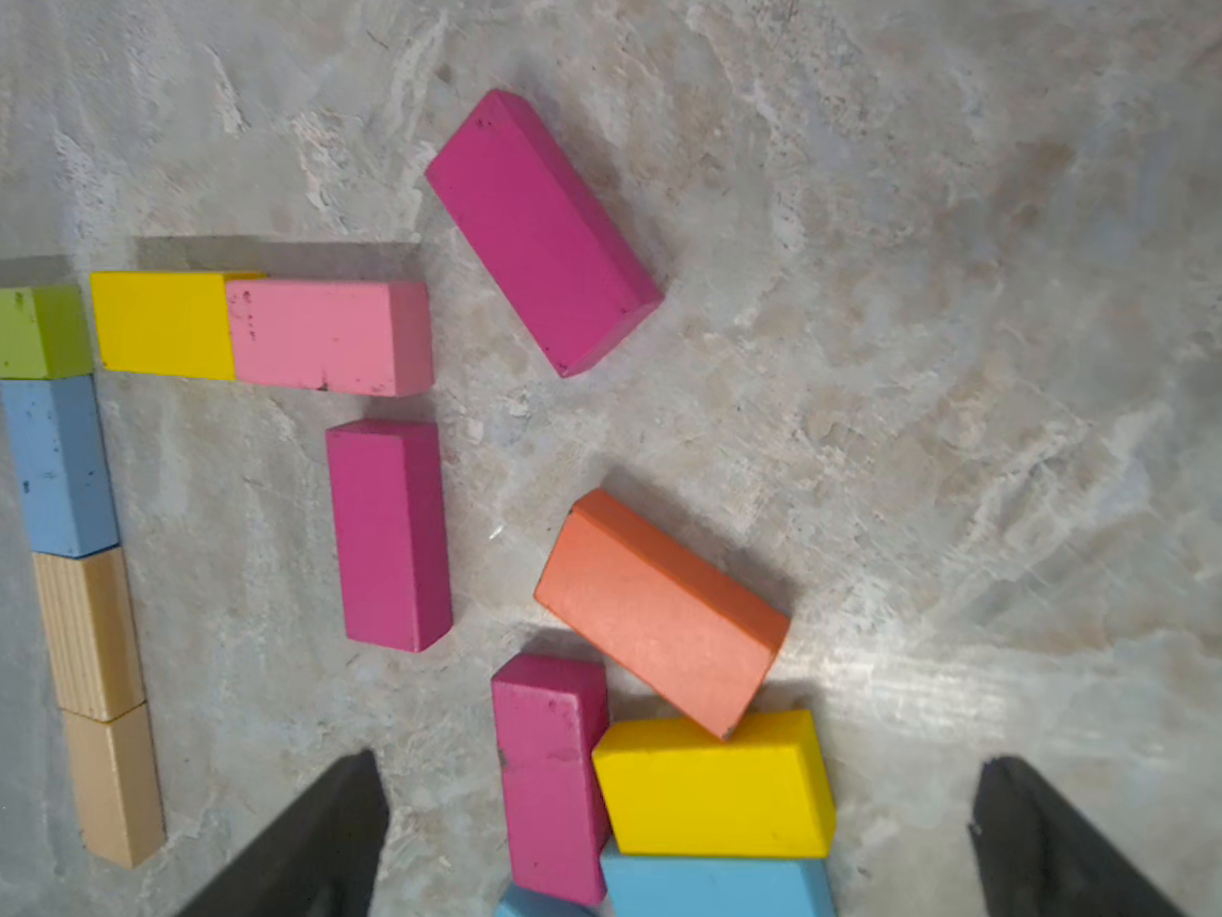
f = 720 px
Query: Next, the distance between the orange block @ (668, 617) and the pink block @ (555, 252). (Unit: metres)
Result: 0.088m
